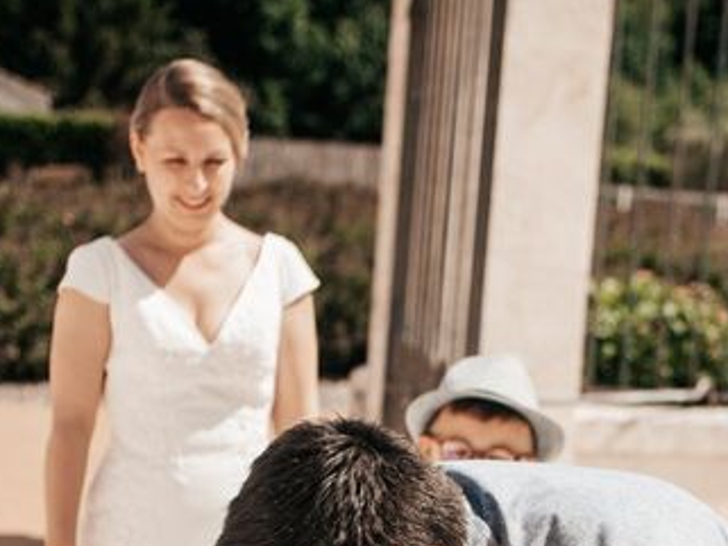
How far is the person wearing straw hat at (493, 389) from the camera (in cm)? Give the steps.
Edge pixels: (405, 410), (564, 434)
Real size: about 33.1 cm
Size in the image = sqrt((564 - 405)^2 + (434 - 410)^2) = 161 px
Focal length: about 1530 px
Depth = focal length * real size / size in the image = 1530 * 33.1 / 161 = 314.6 cm
